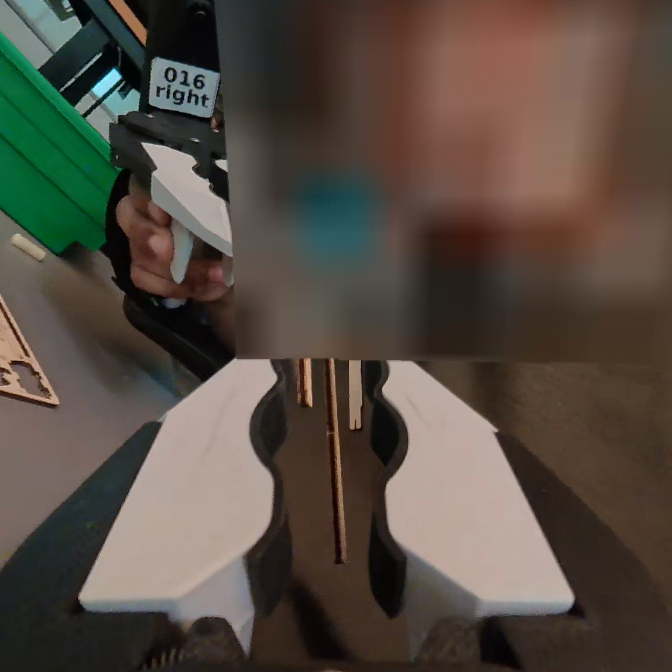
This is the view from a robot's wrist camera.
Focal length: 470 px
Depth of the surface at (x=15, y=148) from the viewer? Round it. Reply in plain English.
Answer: The depth is 0.42 m.
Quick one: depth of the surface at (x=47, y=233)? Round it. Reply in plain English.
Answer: It's 0.46 m away.
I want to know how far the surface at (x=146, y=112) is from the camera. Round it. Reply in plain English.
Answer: I'd say 0.32 m.
